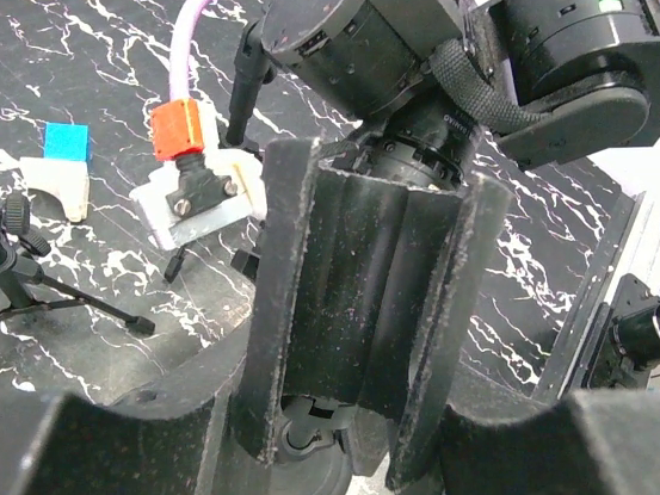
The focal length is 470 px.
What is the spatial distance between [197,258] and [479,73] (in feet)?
1.027

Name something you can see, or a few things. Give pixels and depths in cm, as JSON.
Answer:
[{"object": "microphone", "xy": [364, 288], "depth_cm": 8.4}]

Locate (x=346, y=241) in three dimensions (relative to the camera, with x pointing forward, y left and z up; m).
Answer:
(0.082, -0.003, 0.001)

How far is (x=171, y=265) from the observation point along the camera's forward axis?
41.1 cm

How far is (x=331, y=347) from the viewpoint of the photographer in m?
0.086

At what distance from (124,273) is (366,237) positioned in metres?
0.369

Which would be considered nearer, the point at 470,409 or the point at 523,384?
the point at 470,409

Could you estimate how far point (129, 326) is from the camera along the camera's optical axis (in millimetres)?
375

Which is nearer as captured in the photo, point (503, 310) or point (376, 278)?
point (376, 278)

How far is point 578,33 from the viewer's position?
0.170 m

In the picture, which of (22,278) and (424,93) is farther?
(22,278)

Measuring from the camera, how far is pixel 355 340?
8.6cm

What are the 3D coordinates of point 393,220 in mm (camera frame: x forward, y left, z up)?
(81, -11, 5)

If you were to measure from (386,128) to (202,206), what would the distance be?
3.41 inches

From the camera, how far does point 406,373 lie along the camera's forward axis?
0.083m

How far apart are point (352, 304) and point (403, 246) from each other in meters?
0.014

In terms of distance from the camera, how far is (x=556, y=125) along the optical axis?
0.594 feet

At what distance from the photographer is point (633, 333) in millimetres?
519
